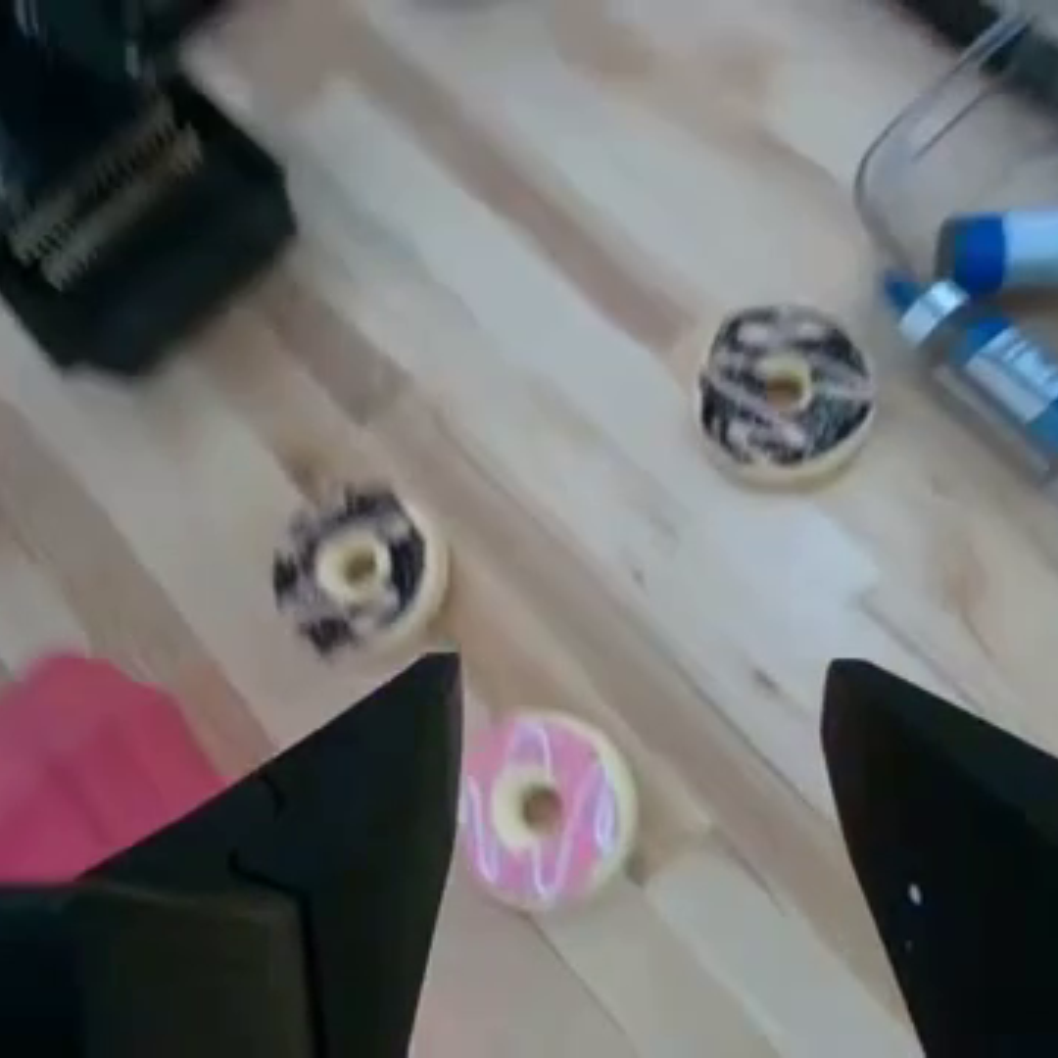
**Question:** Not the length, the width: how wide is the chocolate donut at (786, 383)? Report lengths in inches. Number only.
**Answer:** 3.1

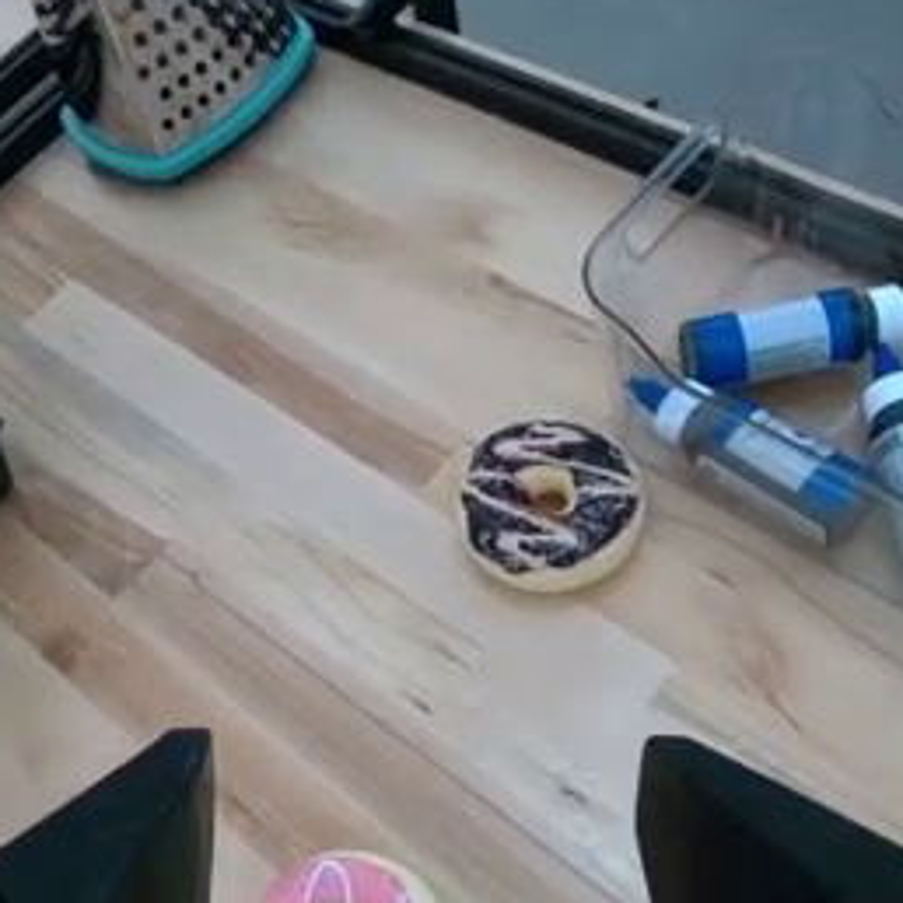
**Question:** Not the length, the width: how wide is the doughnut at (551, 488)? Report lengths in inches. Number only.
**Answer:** 3.2

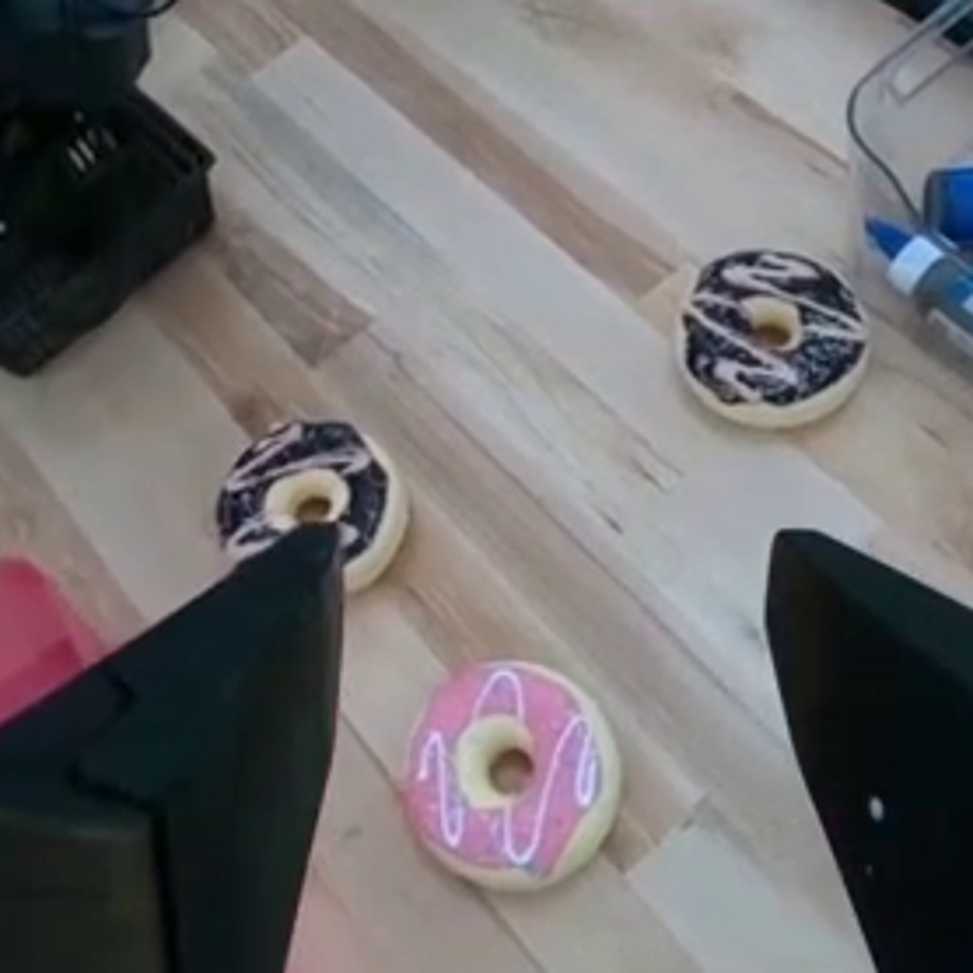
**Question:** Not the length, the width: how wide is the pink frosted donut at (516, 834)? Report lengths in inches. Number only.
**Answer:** 3.1

